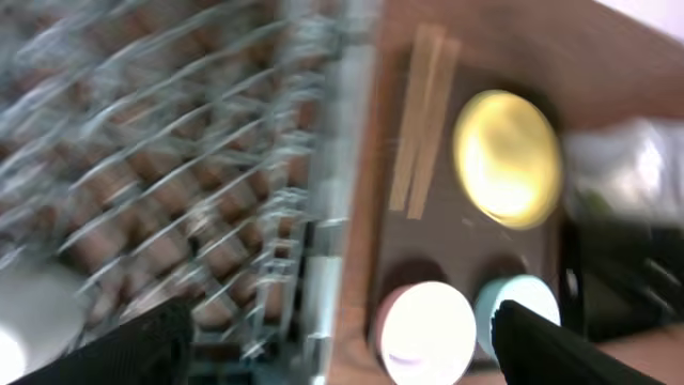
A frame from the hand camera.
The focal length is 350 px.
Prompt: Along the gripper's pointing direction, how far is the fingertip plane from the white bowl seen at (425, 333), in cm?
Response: 23.6 cm

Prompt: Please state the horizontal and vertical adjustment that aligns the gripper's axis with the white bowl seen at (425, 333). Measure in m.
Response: right 0.100 m; down 0.270 m

